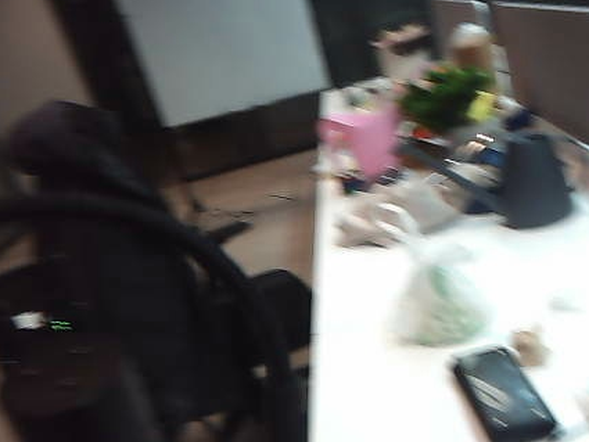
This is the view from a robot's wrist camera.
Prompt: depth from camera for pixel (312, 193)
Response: 4.47 m

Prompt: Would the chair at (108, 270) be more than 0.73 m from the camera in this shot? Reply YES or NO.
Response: YES

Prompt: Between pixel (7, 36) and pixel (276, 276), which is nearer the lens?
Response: pixel (276, 276)

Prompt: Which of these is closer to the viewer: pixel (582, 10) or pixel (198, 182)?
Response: pixel (582, 10)

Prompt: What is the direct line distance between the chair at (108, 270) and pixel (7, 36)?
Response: 3.87 m

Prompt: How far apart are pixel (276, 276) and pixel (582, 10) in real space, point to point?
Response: 1.07 m

